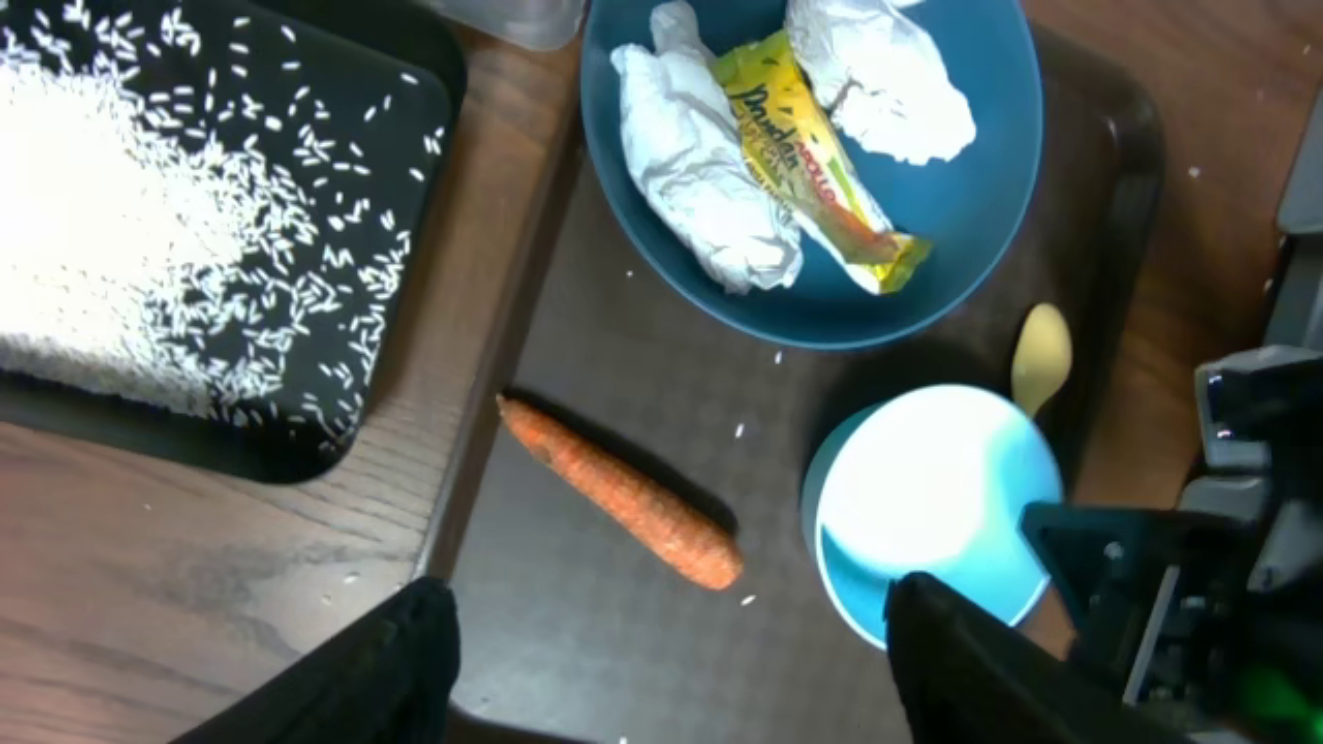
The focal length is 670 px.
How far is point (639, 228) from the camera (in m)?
0.271
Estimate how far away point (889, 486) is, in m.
0.330
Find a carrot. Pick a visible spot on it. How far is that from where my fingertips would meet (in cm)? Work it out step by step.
Where the fingertips would meet: pixel (659, 610), depth ~ 9.5 cm
Carrot: pixel (677, 534), depth ~ 29.0 cm
Forward = object depth - fingertip depth = 29.0 - 9.5 = 19.5 cm
Right of the fingertips ~ 0.5 cm
Down from the fingertips ~ 3.6 cm
Straight-line distance = sqrt(forward**2 + right**2 + down**2) = sqrt(19.5**2 + 0.5**2 + 3.6**2) = 19.8 cm
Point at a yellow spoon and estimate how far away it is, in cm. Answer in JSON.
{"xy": [1040, 364], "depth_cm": 34.5}
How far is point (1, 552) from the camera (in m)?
0.261
